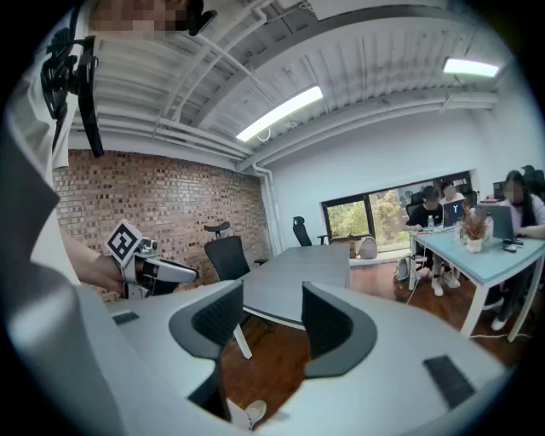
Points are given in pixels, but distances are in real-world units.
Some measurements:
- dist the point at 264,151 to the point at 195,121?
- 1.17 meters or so.
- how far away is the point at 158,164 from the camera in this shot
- Looks like 1.28 meters.
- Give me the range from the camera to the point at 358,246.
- Its depth is about 2.12 meters.
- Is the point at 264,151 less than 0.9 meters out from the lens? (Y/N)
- N
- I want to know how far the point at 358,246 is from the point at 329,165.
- Straight line: 1.59 meters.
